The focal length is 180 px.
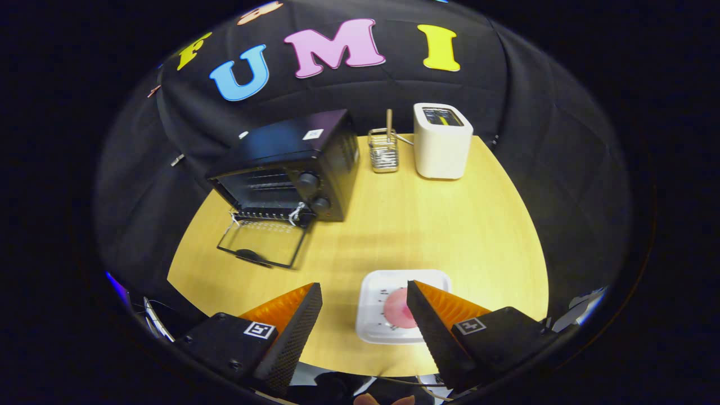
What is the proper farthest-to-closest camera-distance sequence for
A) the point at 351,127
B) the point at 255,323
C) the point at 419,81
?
the point at 419,81
the point at 351,127
the point at 255,323

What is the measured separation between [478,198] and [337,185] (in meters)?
0.332

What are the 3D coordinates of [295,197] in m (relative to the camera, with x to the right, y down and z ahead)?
(-0.170, -0.034, 0.424)

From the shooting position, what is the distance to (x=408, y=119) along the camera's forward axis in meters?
0.696

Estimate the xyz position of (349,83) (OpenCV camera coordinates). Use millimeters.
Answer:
(-63, -573, 560)

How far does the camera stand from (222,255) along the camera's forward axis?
15.99 inches

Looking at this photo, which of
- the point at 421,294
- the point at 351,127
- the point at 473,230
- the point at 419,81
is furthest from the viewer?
the point at 419,81

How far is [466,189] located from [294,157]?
0.395m

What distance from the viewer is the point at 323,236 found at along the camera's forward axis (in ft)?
1.311

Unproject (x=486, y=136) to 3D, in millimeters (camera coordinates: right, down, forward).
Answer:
(627, -435, 724)

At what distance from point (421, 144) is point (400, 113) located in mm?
414

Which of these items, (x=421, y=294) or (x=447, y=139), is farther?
(x=447, y=139)

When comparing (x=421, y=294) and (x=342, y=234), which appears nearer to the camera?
(x=421, y=294)

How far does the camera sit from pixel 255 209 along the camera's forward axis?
1.427 ft

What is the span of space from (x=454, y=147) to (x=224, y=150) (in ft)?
3.678

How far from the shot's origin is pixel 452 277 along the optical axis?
0.939 feet

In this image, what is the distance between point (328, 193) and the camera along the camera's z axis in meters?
0.327

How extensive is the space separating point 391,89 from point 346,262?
72.3cm

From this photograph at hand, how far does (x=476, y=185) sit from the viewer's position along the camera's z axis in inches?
16.20

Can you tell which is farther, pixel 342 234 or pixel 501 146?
pixel 501 146

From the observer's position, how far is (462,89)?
1.752 feet

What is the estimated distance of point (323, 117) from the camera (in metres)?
0.375

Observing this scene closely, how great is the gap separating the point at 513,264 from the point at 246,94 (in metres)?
1.151
